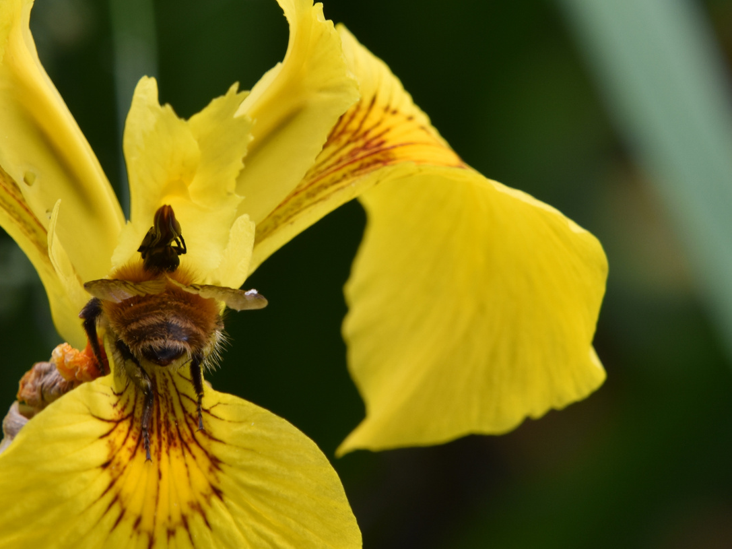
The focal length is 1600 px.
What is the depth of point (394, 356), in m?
0.141
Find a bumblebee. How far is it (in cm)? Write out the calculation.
Location: (160, 314)
Opposite edges: (145, 454), (169, 205)
Size in the image = √((169 - 145)² + (454 - 205)²) = 250 px
Physical size ≈ 1.7 cm
Depth = focal length × physical size / size in the image = 1600 × 1.7 / 250 = 10.9 cm
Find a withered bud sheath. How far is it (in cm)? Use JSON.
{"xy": [54, 378], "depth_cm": 11.4}
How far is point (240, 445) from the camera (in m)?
0.109
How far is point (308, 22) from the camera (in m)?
0.117
